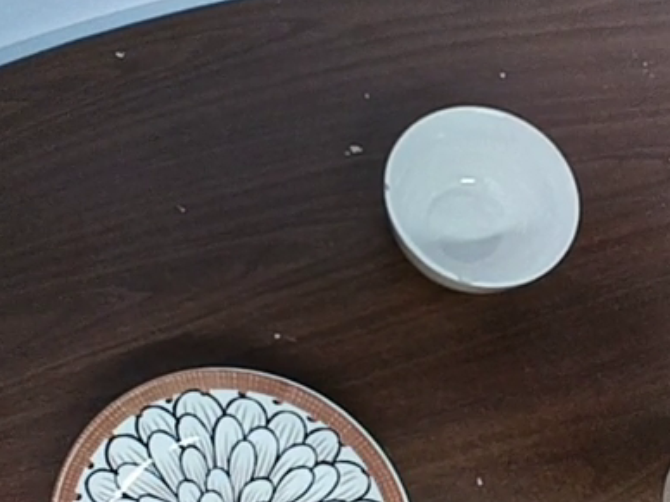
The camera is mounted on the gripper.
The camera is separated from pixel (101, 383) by 34.3 cm.
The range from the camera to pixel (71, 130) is 41.1 cm.
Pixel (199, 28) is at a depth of 44.9 cm.
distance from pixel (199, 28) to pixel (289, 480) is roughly 35.1 cm
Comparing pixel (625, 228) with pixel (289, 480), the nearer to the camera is pixel (289, 480).
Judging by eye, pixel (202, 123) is 41.3 cm from the camera.
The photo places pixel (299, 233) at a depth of 38.1 cm.
